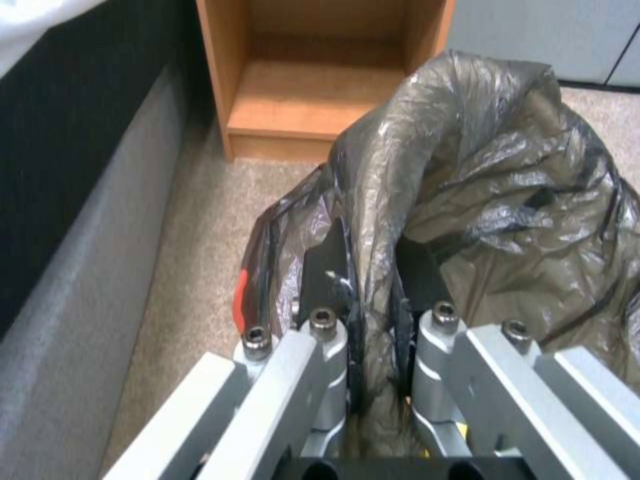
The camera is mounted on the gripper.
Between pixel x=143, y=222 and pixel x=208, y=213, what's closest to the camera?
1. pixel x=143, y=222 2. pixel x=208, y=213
1
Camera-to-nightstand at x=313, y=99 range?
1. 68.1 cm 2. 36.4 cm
1
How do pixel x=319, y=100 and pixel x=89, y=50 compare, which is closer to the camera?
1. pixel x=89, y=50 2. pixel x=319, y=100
1
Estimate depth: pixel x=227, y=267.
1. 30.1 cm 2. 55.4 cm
2
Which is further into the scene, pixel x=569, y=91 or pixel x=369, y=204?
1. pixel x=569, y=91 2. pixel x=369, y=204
1
